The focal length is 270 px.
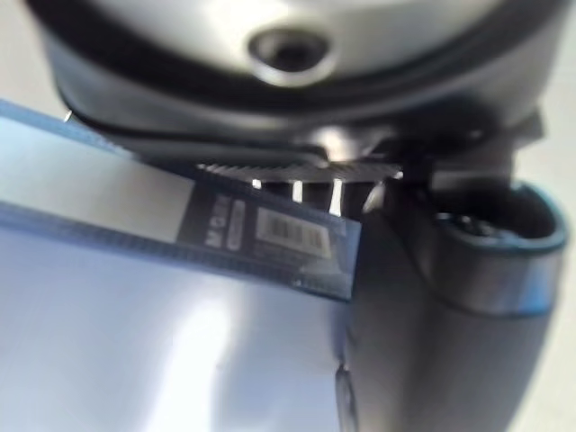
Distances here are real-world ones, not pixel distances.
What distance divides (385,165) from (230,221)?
0.144 ft

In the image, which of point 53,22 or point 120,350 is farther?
point 120,350

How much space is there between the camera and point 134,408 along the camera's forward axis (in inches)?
3.18

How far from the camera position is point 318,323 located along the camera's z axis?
0.251 ft

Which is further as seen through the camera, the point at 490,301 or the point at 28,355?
the point at 28,355

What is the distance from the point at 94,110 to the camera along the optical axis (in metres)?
0.051

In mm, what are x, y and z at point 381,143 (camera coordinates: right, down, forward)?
(16, -18, 53)

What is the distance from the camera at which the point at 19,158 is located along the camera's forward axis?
0.063 m

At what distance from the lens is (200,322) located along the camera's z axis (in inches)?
2.84

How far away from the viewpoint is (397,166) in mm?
61

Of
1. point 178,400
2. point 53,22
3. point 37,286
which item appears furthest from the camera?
point 178,400

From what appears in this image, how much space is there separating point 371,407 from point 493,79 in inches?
2.85

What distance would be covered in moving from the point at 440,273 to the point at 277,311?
4.4cm

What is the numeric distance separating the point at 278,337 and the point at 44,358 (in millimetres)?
60

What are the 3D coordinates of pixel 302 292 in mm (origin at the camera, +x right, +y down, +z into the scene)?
(1, 16, 73)

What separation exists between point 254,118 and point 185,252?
0.120ft

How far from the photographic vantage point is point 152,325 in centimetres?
7.0

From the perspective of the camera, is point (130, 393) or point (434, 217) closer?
point (434, 217)

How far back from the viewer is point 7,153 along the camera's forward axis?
6.2 cm

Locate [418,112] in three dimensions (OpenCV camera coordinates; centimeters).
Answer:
(2.2, -2.2, 4.9)

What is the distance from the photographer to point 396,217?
5.6cm

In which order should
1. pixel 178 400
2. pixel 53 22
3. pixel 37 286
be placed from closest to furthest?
pixel 53 22
pixel 37 286
pixel 178 400

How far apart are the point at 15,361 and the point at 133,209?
0.163 ft
